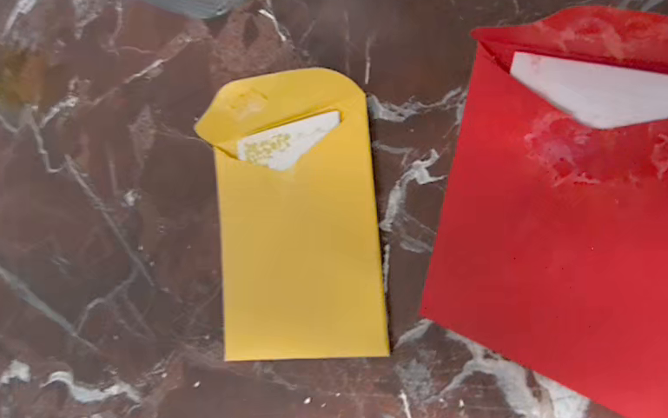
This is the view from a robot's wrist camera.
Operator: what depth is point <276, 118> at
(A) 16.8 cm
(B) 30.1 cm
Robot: (B) 30.1 cm
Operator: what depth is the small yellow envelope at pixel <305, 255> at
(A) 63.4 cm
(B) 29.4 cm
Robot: (B) 29.4 cm
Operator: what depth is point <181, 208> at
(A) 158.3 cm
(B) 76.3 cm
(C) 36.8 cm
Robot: (C) 36.8 cm
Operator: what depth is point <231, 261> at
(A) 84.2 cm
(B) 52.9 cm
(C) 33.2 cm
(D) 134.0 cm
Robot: (C) 33.2 cm
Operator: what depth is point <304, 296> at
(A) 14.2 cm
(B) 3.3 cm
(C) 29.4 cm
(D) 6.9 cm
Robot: (C) 29.4 cm
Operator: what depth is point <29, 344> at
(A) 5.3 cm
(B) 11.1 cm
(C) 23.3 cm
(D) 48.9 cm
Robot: (D) 48.9 cm
